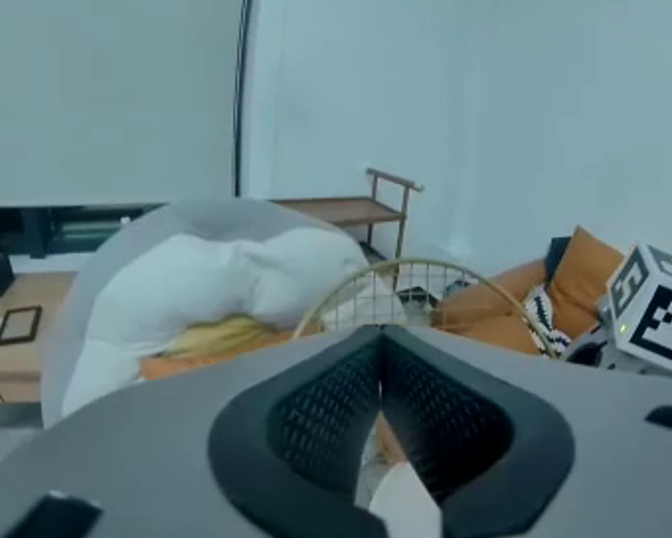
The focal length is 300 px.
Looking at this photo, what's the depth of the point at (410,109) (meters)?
around 1.28 meters
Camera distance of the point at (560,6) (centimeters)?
around 73 centimeters
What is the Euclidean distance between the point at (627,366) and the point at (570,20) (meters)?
around 1.44 meters
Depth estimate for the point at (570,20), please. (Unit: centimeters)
around 73 centimeters
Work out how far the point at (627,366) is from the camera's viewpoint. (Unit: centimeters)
around 19 centimeters
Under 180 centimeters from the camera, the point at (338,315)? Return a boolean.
true
